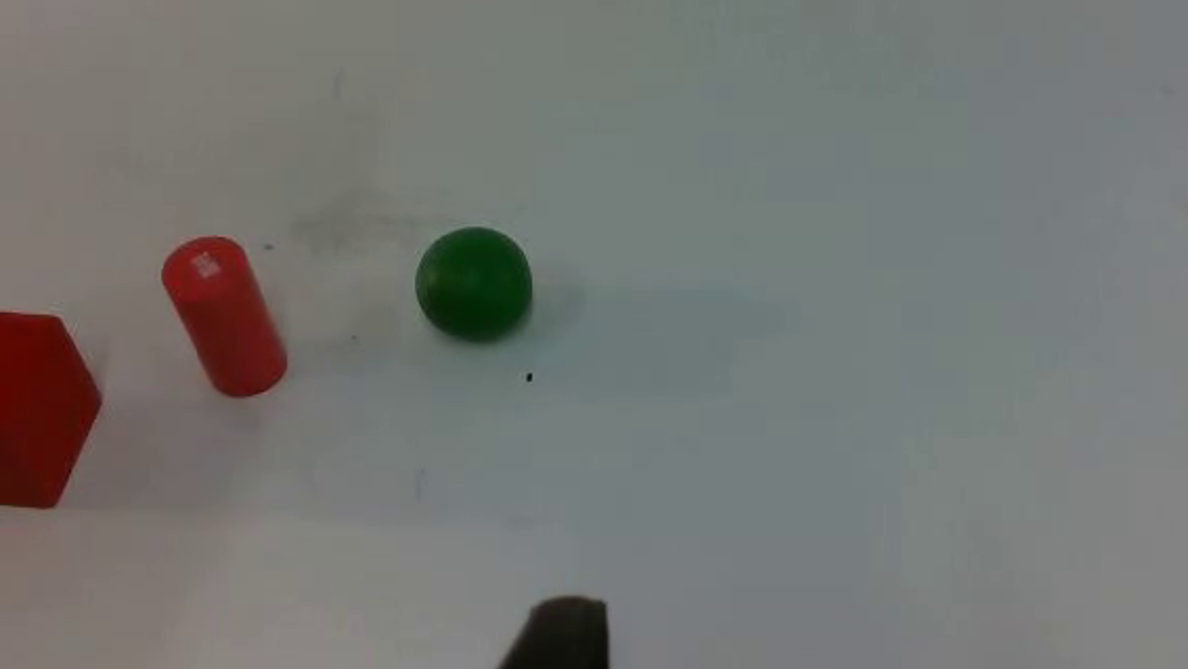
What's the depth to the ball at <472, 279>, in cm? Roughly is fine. 47 cm.
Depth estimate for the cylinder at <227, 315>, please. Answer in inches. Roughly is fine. 18 in.
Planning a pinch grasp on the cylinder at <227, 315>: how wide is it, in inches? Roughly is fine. 1 in.
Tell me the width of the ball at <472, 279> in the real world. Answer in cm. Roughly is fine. 4 cm.
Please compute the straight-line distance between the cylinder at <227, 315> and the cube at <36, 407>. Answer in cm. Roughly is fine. 7 cm.
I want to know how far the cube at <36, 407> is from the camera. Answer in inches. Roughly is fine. 17 in.
